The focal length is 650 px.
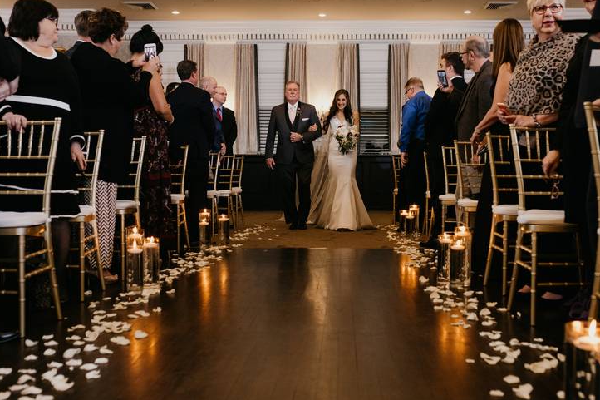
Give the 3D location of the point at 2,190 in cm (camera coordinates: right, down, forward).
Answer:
(-138, -4, 309)

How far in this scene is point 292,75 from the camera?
11.6 meters

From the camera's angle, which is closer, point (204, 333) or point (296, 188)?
point (204, 333)

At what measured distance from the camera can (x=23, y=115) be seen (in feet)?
10.5

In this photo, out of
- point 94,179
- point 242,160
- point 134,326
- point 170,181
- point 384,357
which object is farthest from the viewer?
point 242,160

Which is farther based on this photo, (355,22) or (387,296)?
(355,22)

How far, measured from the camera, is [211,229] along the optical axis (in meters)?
6.44

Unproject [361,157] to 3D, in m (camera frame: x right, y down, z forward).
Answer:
(1.06, -0.73, 11.03)

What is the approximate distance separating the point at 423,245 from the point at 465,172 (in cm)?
142

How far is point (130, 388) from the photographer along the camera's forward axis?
2.09m

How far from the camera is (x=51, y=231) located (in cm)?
334

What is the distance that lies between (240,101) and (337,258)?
23.1 feet

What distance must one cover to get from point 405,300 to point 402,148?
11.3 ft

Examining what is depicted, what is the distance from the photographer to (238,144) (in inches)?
463

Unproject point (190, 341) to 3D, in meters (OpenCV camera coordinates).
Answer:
(-0.45, 0.58, 2.69)

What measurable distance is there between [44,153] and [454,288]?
236cm

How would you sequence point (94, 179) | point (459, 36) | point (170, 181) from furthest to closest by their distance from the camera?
1. point (459, 36)
2. point (170, 181)
3. point (94, 179)

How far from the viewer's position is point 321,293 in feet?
12.2

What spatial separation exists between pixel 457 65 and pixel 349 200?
2557mm

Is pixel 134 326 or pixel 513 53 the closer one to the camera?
pixel 134 326

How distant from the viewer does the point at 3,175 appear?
297 centimetres

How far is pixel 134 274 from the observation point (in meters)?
3.73

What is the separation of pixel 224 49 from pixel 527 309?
31.0ft
